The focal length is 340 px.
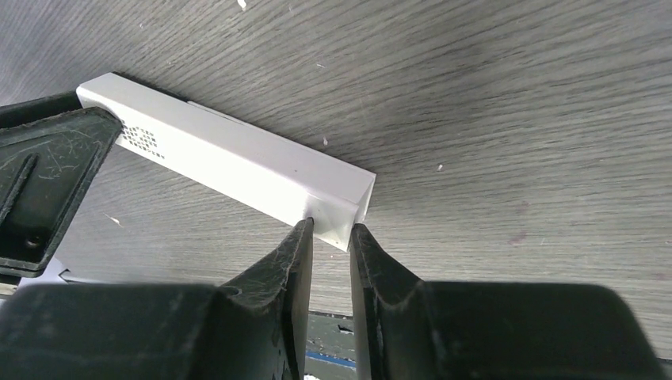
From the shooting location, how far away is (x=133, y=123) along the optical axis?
162mm

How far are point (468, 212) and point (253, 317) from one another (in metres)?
0.116

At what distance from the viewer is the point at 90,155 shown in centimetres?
16.3

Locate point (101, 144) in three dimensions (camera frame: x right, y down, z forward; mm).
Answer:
(-114, -23, 164)

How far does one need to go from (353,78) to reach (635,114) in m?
0.086

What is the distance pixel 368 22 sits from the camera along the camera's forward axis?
0.111 metres

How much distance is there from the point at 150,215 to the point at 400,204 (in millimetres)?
217

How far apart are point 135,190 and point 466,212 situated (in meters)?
0.240

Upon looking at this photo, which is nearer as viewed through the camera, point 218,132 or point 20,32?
point 218,132

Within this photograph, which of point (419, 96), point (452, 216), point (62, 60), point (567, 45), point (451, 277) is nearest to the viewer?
point (567, 45)

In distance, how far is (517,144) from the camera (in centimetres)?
11.5

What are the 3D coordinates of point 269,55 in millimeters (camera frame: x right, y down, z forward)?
(-27, -54, 135)

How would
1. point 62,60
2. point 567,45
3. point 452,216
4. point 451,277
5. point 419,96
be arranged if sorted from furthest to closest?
1. point 62,60
2. point 451,277
3. point 452,216
4. point 419,96
5. point 567,45

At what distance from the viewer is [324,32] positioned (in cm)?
12.0

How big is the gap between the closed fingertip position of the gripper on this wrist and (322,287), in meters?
0.092

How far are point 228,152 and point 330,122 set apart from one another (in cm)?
4.5

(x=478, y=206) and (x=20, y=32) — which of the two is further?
(x=20, y=32)

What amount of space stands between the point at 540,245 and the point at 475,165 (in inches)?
1.73

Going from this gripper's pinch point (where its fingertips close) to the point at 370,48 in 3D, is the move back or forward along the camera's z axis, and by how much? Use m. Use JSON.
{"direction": "back", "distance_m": 0.033}

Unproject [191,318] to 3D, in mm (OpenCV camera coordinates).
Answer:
(-14, 12, 32)

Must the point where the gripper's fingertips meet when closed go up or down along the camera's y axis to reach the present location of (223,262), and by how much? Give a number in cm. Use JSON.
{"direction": "down", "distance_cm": 3.9}

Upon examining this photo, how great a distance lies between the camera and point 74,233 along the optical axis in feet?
1.296

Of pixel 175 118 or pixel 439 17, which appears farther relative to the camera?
pixel 175 118

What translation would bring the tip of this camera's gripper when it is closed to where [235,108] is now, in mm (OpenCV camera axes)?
(-45, -56, 11)

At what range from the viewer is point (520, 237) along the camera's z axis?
137mm

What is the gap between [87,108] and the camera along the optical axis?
16.1 centimetres

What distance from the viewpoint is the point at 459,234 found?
14.9 cm
